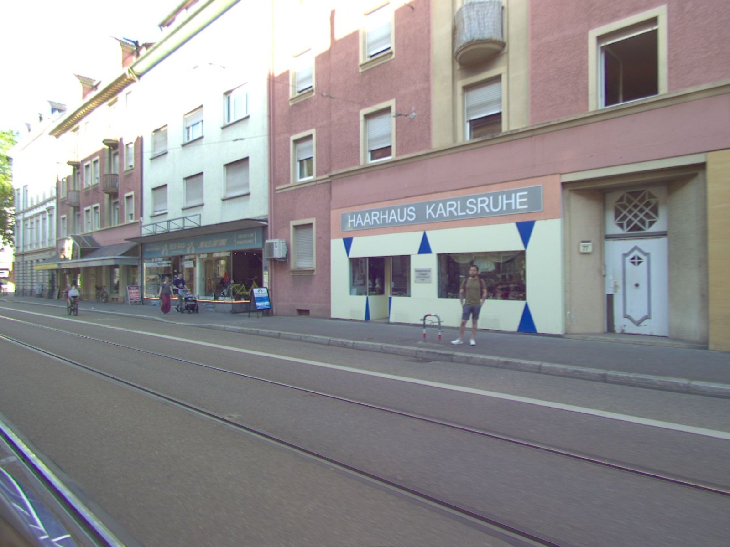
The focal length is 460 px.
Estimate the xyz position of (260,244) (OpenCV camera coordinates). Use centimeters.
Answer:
(-425, -116, 1882)

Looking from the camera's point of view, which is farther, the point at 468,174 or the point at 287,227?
the point at 287,227

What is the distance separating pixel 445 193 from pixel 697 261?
6082mm

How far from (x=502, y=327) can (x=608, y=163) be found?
441 cm

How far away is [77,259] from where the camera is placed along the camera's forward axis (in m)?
30.9

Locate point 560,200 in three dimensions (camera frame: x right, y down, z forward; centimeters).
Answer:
(454, -164, 1033)

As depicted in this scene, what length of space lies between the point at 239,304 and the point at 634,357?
53.9ft

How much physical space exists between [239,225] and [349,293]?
6.20m

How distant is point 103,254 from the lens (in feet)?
98.6

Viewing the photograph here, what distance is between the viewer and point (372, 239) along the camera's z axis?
1443 cm

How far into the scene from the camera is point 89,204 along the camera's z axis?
3421 cm

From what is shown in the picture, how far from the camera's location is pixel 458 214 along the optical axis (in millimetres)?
12212

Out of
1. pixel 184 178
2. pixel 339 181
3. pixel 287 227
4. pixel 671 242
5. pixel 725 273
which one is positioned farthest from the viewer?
pixel 184 178

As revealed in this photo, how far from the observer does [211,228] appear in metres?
19.7

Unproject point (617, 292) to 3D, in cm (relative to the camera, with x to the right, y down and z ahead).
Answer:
(585, 43, 1027)

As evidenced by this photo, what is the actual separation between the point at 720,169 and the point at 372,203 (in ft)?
29.4

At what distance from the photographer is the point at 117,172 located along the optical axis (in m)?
31.6

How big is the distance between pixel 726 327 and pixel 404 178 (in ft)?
28.2

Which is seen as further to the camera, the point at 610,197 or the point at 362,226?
the point at 362,226

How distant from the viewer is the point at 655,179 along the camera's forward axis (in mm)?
9430

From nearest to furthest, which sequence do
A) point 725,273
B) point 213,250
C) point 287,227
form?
point 725,273
point 287,227
point 213,250

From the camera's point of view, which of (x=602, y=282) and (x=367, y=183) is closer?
(x=602, y=282)

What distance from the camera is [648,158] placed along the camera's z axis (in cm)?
913
